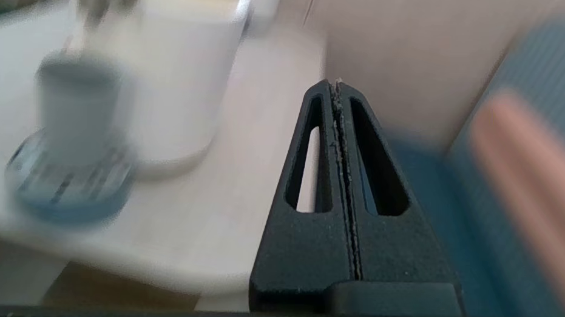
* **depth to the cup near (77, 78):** 41.5 cm
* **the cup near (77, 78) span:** 12.1 cm
